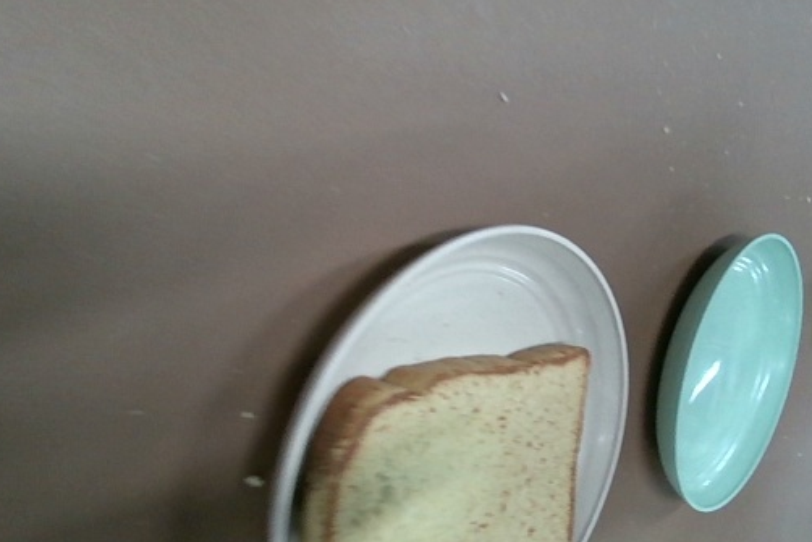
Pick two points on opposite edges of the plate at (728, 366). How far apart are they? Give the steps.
Actual span ≈ 19.4 cm
Edges: (687, 501), (770, 234)
Span in pixels = √((770 - 687)² + (501 - 234)²) = 280 px
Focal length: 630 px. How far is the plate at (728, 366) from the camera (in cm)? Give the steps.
Depth = focal length · actual span / span in pixels = 630 · 19.4 / 280 = 43.6 cm
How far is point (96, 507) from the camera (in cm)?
17.8
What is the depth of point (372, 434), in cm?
21.4
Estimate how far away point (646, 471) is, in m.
0.424
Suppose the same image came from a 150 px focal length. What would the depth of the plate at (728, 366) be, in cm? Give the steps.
Depth = focal length · actual span / span in pixels = 150 · 19.4 / 280 = 10.4 cm
